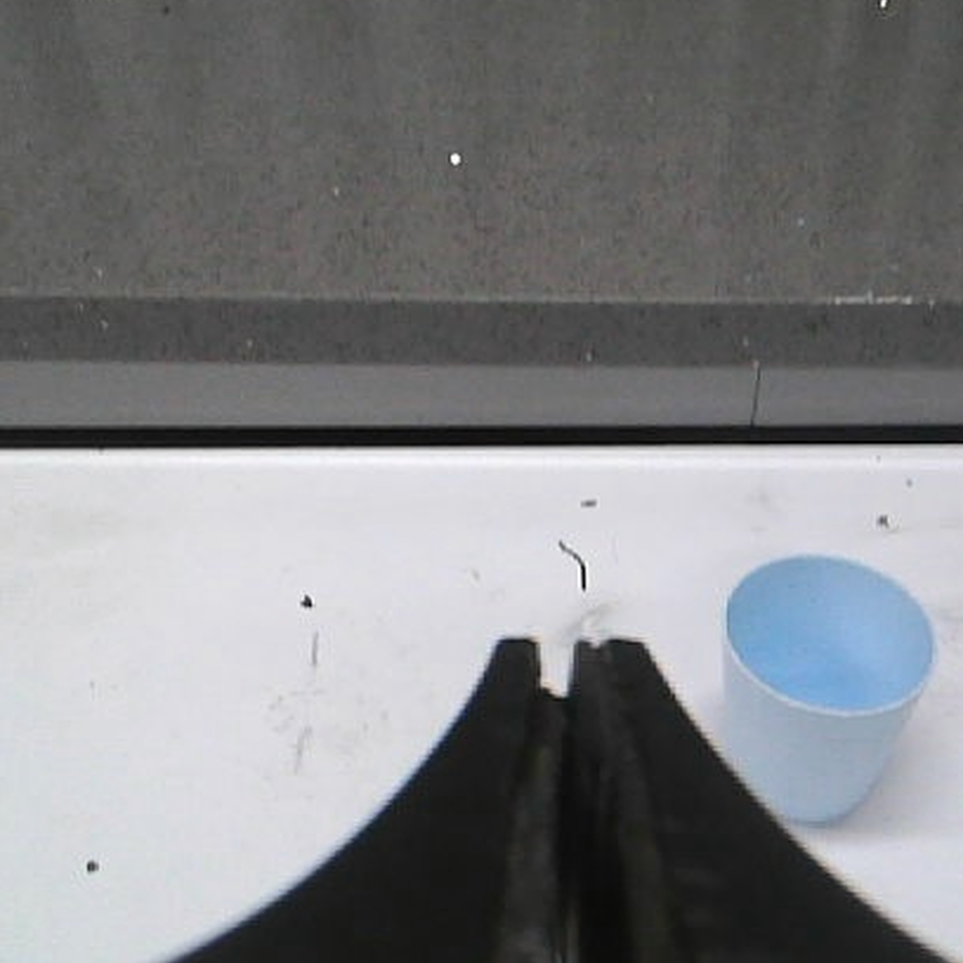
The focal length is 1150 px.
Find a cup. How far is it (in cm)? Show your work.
Pixel: (829, 652)
Edge pixels: (829, 558), (829, 820)
Span in the image = 820 - 558 = 262 px
Actual span ≈ 10.0 cm
Depth = focal length · actual span / span in the image = 1150 · 10.0 / 262 = 43.9 cm
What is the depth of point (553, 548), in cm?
56.2
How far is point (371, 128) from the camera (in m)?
0.707
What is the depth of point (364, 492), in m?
0.592
